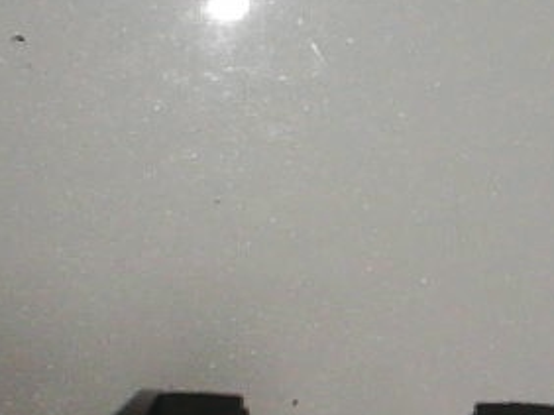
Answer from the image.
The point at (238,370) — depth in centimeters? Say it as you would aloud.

twenty-three centimetres

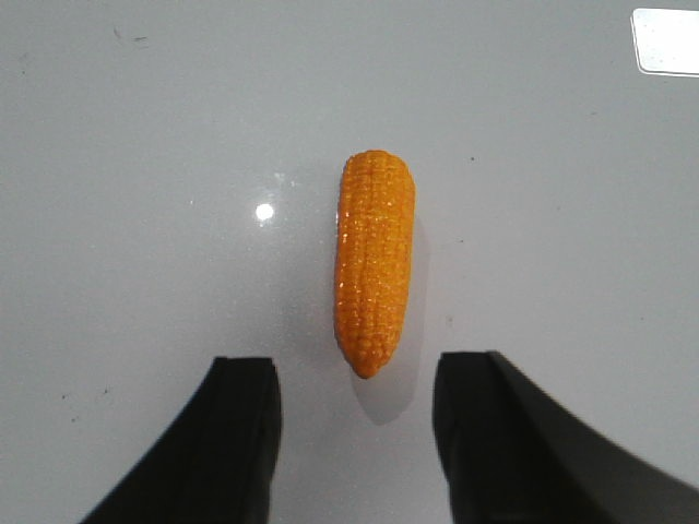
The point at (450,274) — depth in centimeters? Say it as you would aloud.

thirty-three centimetres

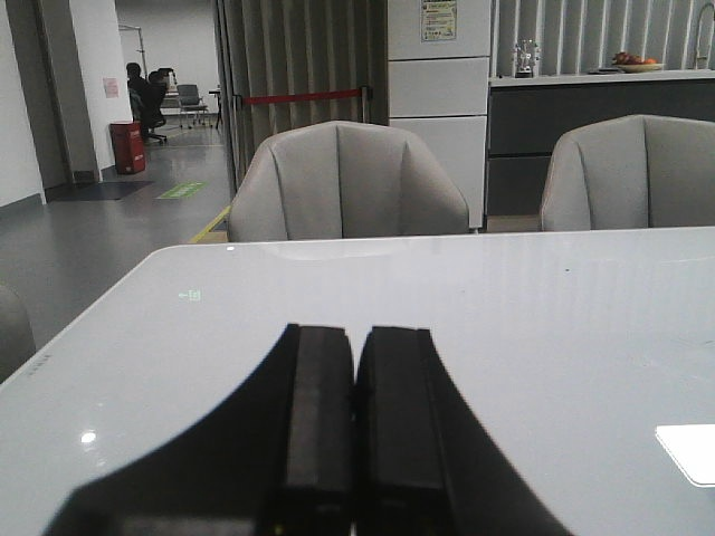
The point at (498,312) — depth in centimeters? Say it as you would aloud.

sixty-three centimetres

